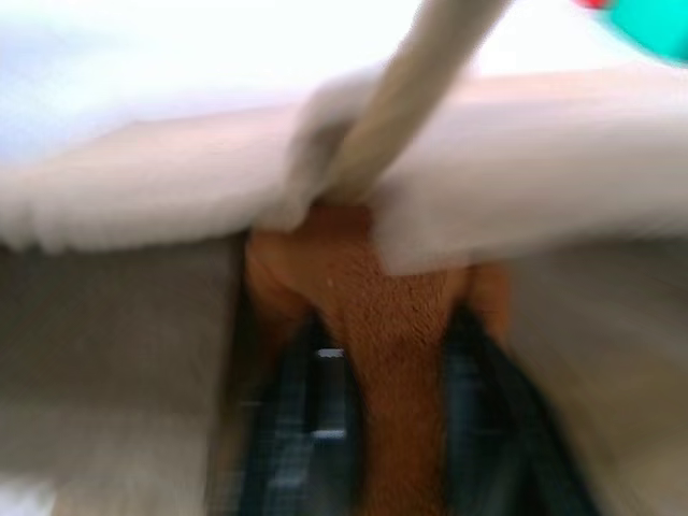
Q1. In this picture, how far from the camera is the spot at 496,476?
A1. The depth is 6.5 cm.

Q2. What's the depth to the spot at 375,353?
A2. I'd say 8.2 cm.

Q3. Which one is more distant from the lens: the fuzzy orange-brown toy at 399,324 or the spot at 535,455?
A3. The farther one is the fuzzy orange-brown toy at 399,324.

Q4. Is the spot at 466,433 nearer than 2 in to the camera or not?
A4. No

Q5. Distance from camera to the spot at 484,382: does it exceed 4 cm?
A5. Yes

